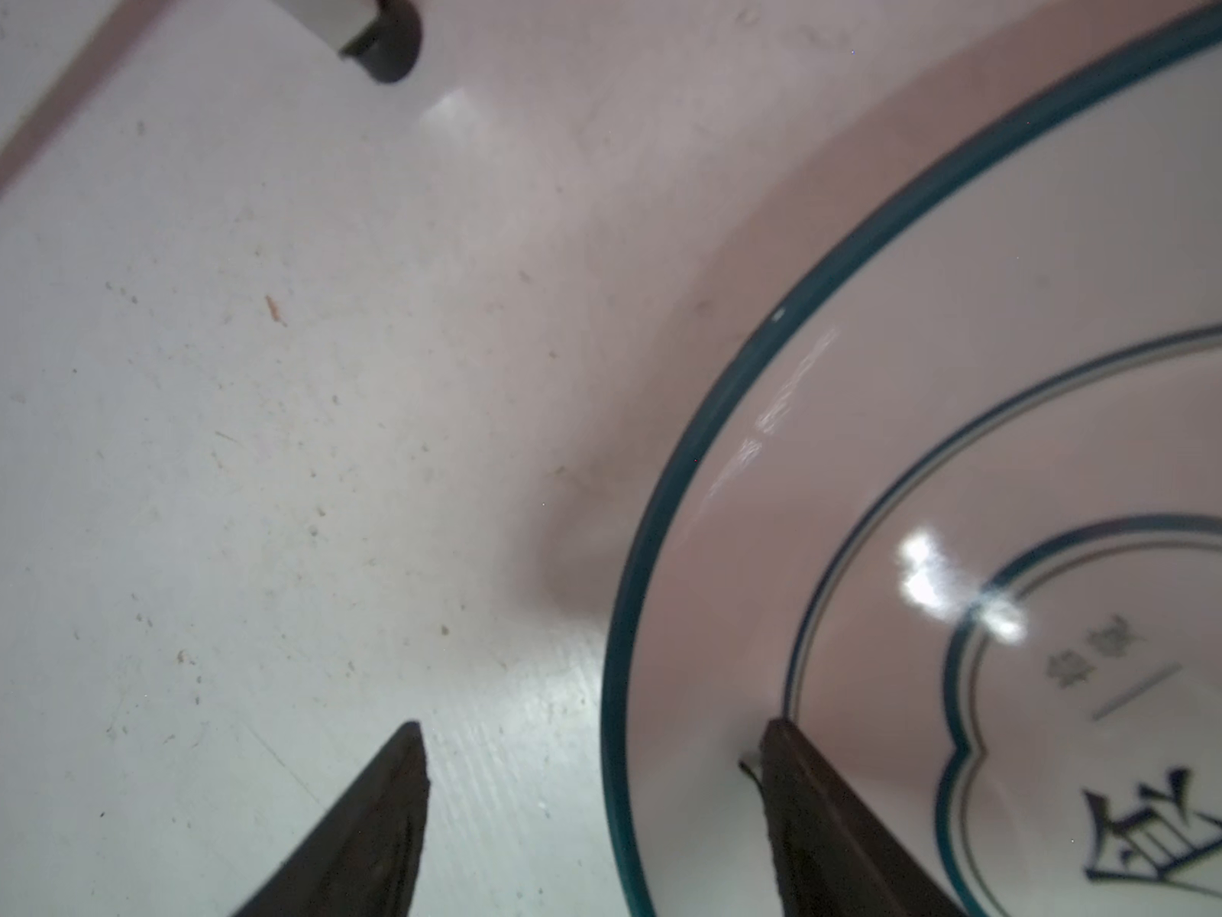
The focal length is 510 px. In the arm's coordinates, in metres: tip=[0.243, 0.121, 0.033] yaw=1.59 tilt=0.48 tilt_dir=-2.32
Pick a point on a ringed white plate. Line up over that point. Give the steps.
Ringed white plate: at (994, 539)
Spot straight below the gripper: (595, 719)
Error right in the picture ≈ 0.068 m
Error up in the picture ≈ 0.038 m
Picture right, in the arm's axes = (cos(yaw), sin(yaw)) = (cos(1.59), sin(1.59)) = (-0.019, 1.000)
Picture up, in the arm's axes = (-sin(yaw), cos(yaw)) = (-1.000, -0.019)
Move = error right · picture right + error up · picture up = 0.068 · (-0.019, 1.000) + 0.038 · (-1.000, -0.019) = (-0.039, 0.067) m
Goal = tip + move = (0.243, 0.121) + (-0.039, 0.067) = (0.204, 0.188) m
Length of the move = √((-0.039)² + 0.067²) = 0.078 m
Lined up already (within 0.02 m)? 0.078 ≥ 0.02, so no
